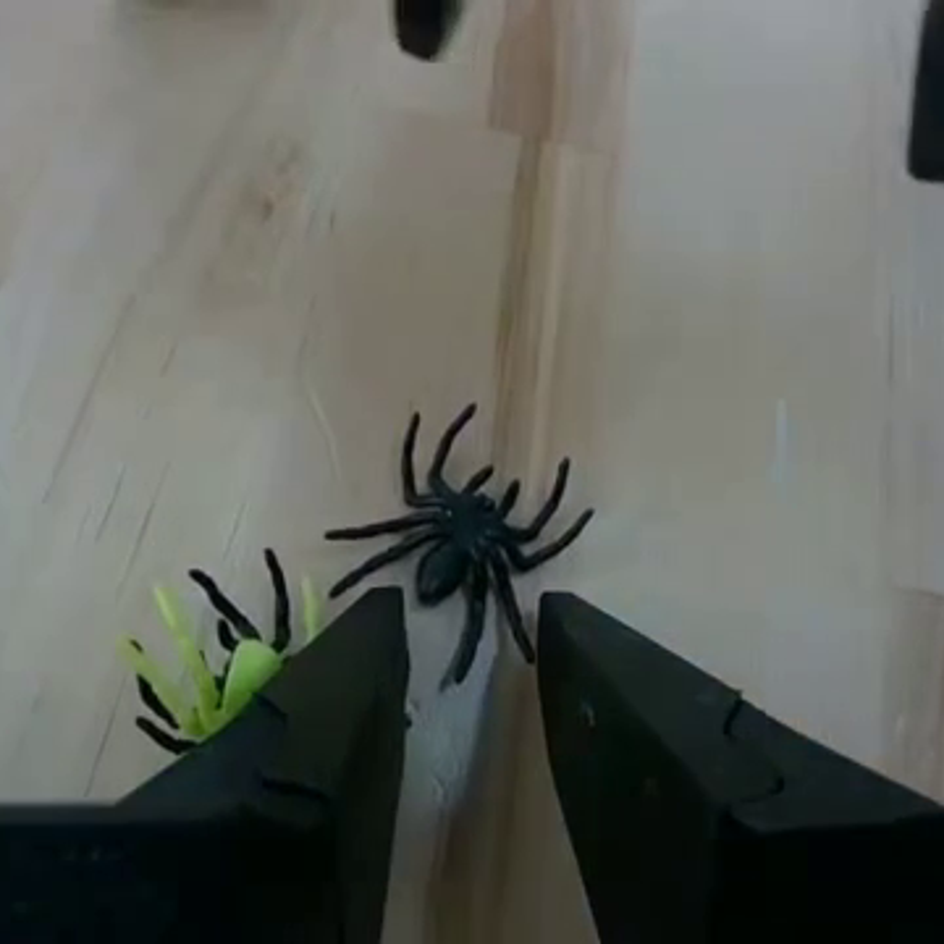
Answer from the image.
[INFO] the black spider seen at (460, 536) offset from fingertips: 2 millimeters to the left, 9 millimeters up and 8 millimeters forward
